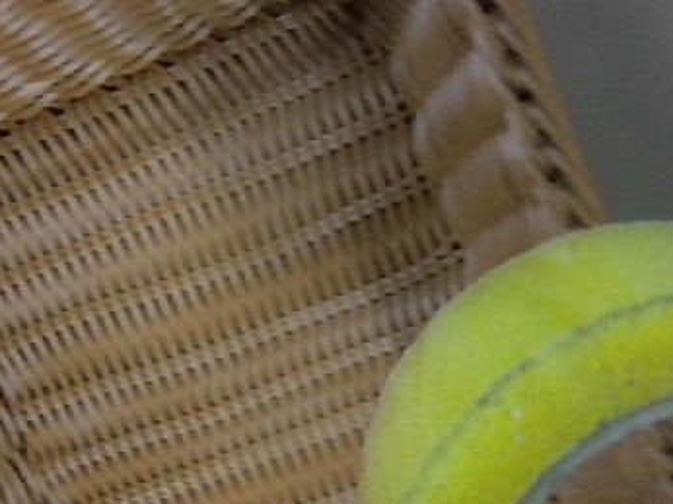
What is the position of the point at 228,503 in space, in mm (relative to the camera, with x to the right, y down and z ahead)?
(-38, 88, 318)

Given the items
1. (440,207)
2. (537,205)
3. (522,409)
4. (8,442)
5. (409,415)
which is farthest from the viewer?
(8,442)

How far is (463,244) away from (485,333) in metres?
0.163

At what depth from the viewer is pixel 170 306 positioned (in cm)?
31.7

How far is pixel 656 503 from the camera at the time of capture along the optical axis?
24.4 cm

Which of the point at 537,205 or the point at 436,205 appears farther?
the point at 436,205

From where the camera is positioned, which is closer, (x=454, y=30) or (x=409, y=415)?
(x=409, y=415)

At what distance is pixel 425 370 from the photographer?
14.6 centimetres

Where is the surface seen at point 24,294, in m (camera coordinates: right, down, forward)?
(-0.111, 0.015, 0.321)

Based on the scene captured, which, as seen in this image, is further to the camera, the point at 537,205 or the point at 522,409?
the point at 537,205

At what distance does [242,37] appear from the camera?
30.5 centimetres

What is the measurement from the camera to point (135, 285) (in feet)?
1.042

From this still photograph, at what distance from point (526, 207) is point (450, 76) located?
0.045 m

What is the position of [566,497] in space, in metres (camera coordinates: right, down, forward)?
(0.076, 0.081, 0.297)

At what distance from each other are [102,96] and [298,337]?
10.7cm

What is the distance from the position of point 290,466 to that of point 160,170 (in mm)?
112

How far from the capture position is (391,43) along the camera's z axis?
29.3 centimetres

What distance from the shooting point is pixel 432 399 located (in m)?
0.134

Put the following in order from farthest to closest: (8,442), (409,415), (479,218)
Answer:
(8,442) > (479,218) > (409,415)

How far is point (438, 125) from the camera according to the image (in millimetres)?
281

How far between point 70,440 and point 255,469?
0.067 m

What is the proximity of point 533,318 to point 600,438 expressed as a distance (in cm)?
2.0

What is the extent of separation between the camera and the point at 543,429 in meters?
0.117
